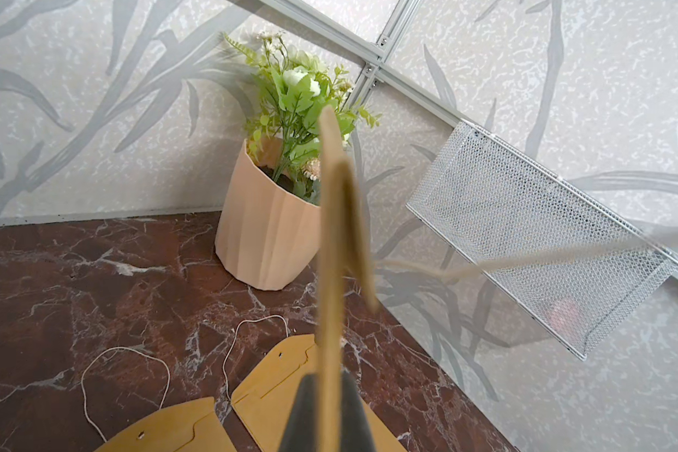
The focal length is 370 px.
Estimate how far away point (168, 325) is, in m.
0.47
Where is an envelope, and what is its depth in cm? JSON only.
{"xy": [262, 398], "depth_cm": 45.1}
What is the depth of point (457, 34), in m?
0.75
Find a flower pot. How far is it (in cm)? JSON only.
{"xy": [266, 244], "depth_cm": 54.8}
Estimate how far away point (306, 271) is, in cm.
72.0
